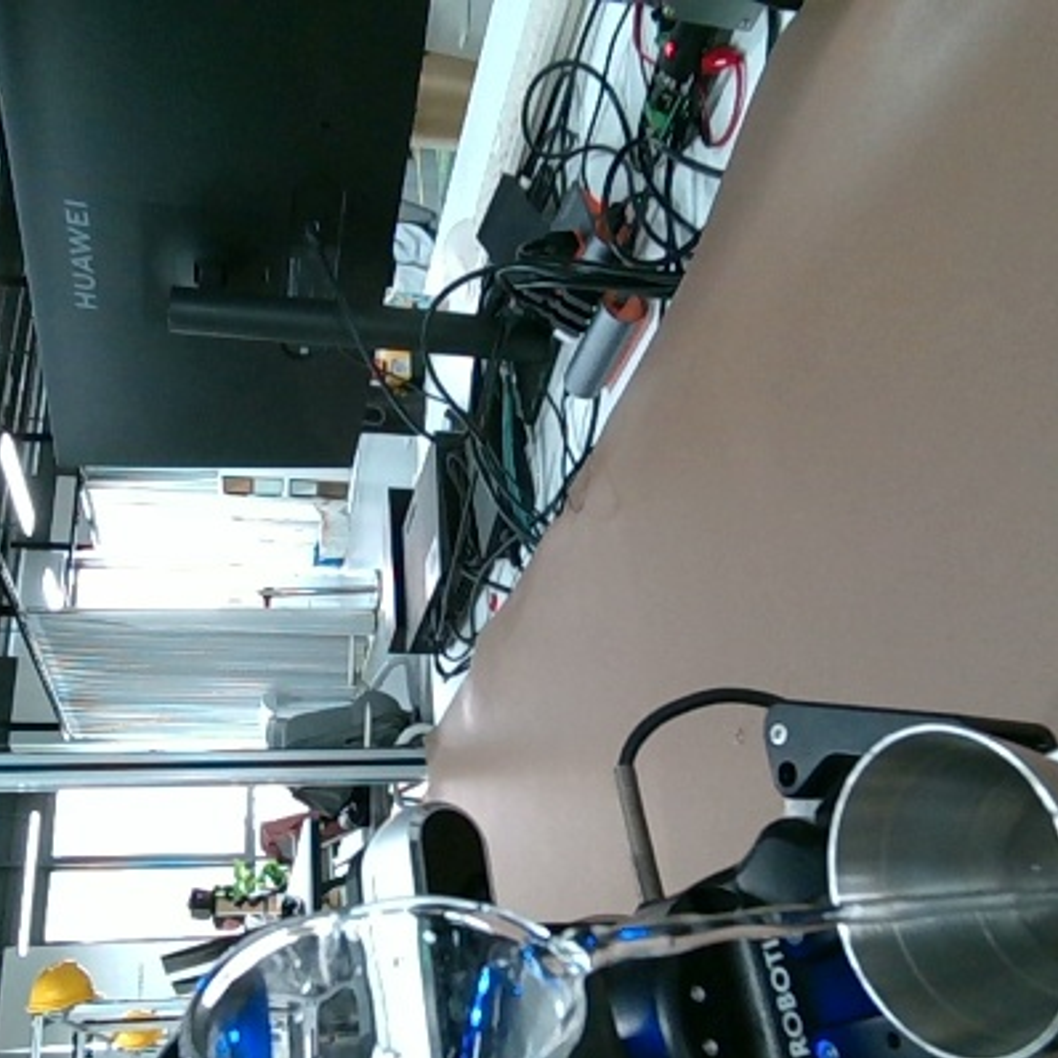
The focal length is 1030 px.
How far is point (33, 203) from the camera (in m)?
0.83
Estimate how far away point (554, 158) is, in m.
0.85
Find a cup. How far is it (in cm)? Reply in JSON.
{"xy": [376, 1051], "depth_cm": 14.9}
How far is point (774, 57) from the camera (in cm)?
48.3
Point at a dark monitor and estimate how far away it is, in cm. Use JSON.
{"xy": [192, 139], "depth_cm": 80.9}
